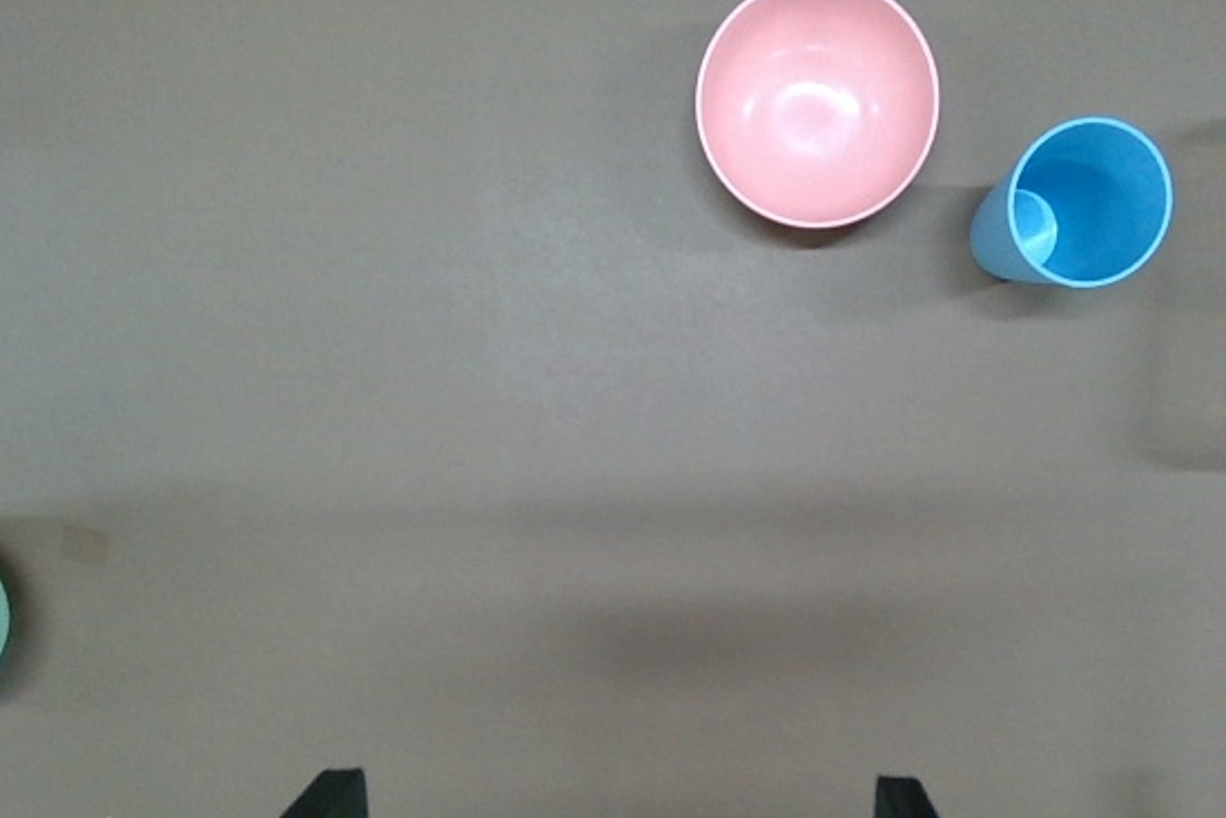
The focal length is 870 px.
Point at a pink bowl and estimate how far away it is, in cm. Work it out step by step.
Pixel: (816, 96)
Edge pixels: (696, 100), (937, 100)
Apparent span = 937 - 696 = 241 px
True span ~ 13.4 cm
Depth = focal length * true span / apparent span = 870 * 13.4 / 241 = 48.4 cm
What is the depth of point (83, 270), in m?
0.54
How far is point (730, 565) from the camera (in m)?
0.56
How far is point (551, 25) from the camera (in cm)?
52.2
